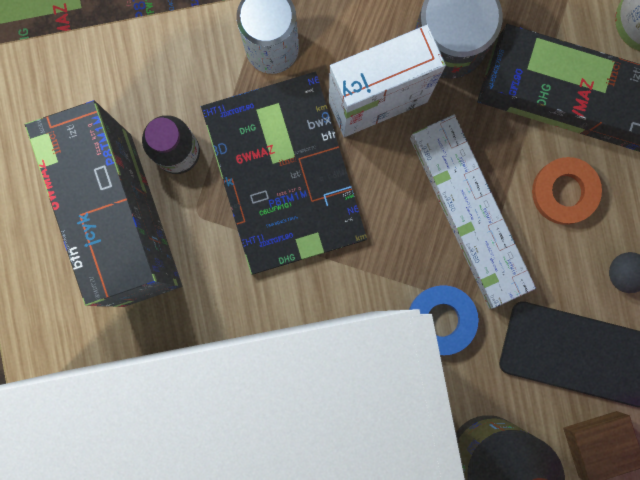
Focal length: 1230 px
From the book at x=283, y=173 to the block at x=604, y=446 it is 39.8 centimetres.
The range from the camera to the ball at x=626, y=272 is 116.6 centimetres.
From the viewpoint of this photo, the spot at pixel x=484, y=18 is 110.7 centimetres away.
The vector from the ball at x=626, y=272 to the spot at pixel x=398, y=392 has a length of 59.9 centimetres.
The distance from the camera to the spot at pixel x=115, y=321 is 120.2 centimetres.
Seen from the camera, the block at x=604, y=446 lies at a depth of 114.3 centimetres.
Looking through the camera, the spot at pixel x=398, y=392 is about 62.5 centimetres away.
